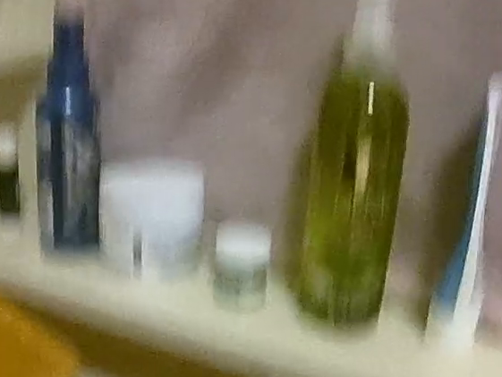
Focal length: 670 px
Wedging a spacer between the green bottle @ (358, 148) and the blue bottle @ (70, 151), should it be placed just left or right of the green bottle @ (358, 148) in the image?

Left

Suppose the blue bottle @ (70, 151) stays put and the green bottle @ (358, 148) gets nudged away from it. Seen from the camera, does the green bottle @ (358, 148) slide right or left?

Right

